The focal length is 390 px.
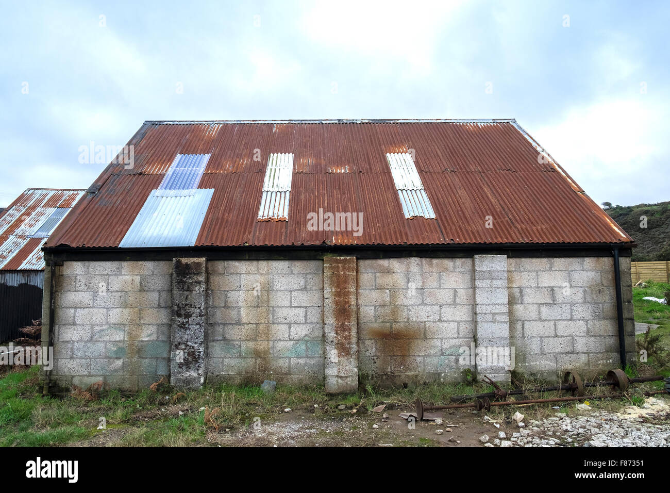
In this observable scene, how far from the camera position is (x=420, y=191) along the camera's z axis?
9.04 m

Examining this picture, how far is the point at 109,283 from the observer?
7.68m

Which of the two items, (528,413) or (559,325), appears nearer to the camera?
(528,413)

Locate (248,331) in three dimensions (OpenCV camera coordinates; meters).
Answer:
(-1.69, 1.66, 7.58)

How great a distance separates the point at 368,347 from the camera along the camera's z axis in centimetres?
755

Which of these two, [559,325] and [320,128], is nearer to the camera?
[559,325]

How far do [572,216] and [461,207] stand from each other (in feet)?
7.75

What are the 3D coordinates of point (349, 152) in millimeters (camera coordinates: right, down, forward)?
(400, -2545, 10500)

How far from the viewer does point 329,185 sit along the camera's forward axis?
30.2ft

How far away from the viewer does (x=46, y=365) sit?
296 inches

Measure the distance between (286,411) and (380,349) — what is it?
2084 mm

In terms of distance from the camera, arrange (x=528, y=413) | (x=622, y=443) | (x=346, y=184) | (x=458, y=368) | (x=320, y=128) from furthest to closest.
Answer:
(x=320, y=128) > (x=346, y=184) > (x=458, y=368) > (x=528, y=413) > (x=622, y=443)

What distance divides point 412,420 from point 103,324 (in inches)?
241

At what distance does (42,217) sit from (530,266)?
19.3 m

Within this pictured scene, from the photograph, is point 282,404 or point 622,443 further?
point 282,404

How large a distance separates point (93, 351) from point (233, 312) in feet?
9.44

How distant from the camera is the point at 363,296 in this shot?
300 inches

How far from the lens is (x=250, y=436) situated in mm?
5789

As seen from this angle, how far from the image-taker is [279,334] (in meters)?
7.57

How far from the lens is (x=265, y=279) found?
7641mm

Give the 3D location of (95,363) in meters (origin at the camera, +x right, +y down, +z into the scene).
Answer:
(-4.71, 2.30, 7.59)

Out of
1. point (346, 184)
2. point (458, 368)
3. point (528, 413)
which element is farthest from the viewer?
point (346, 184)

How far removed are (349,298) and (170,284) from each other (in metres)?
3.55
